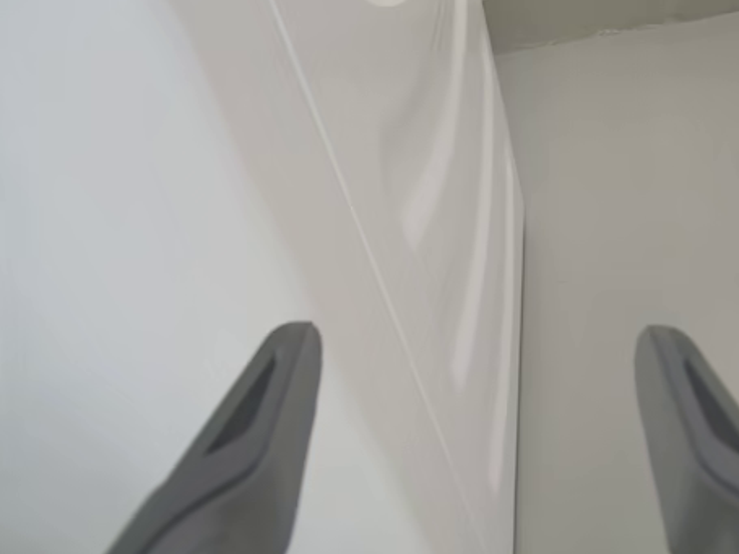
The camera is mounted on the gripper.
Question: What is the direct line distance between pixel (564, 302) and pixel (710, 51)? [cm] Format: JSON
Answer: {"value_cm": 39}

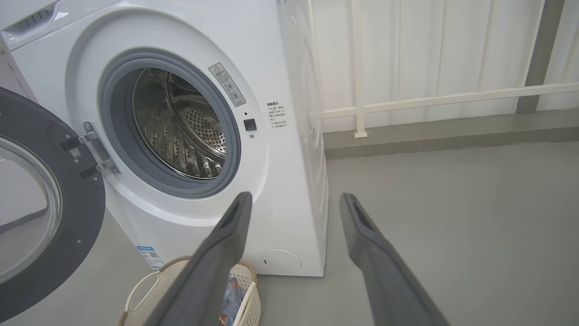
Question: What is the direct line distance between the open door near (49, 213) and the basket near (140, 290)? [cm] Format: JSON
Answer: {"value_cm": 26}

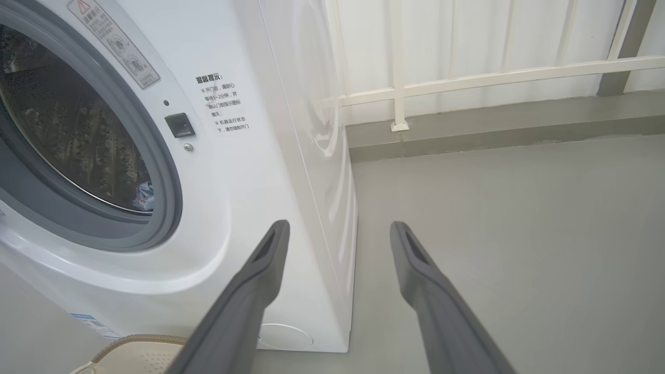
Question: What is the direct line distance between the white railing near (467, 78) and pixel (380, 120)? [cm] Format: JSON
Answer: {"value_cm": 35}

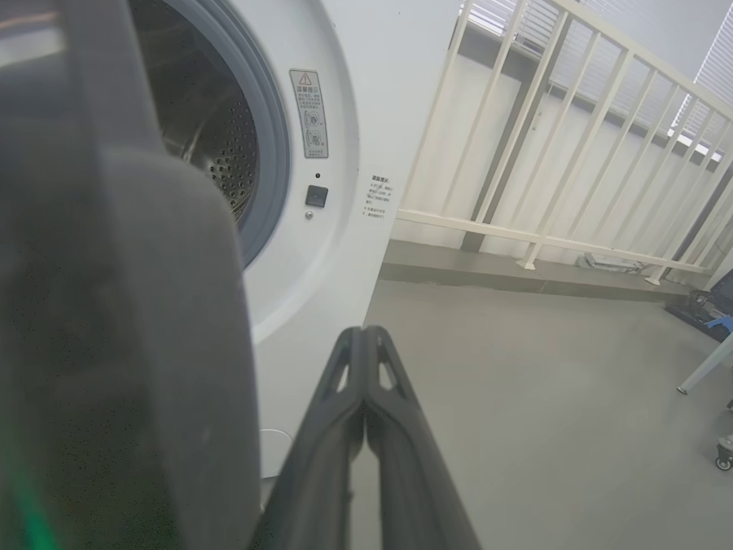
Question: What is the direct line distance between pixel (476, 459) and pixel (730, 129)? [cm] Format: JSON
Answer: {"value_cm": 186}

